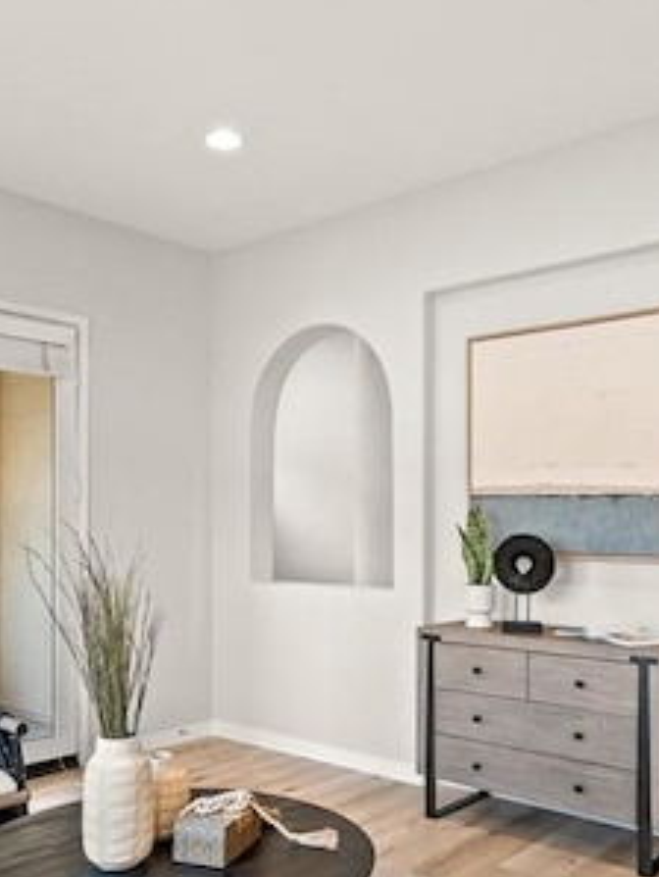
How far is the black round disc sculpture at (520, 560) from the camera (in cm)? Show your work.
Opposite edges: (492, 564), (556, 564)
Physical span ≈ 28.0 cm
Span in pixels = 556 − 492 = 64 px
Focal length ≈ 890 px
Distance = focal length × physical span ÷ span in pixels = 890 × 28.0 ÷ 64 = 389.4 cm
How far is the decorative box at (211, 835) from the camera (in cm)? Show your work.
Opposite edges: (171, 846), (261, 835)
Physical span ≈ 21.4 cm
Span in pixels = √((261 − 171)² + (846 − 835)²) = 91 px
Distance = focal length × physical span ÷ span in pixels = 890 × 21.4 ÷ 91 = 209.3 cm
